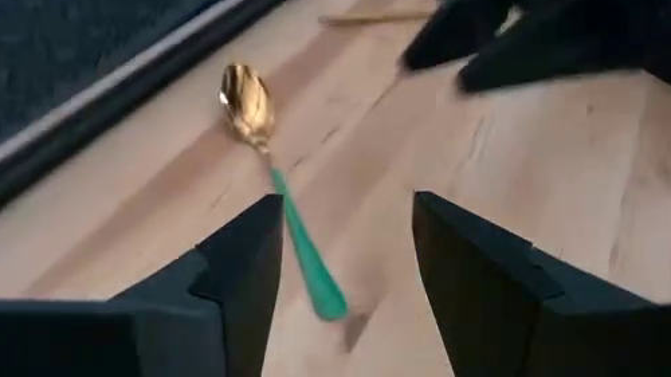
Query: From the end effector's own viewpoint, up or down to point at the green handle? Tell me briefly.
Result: Down in the wrist-cam view.
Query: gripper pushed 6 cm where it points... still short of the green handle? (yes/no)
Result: Yes
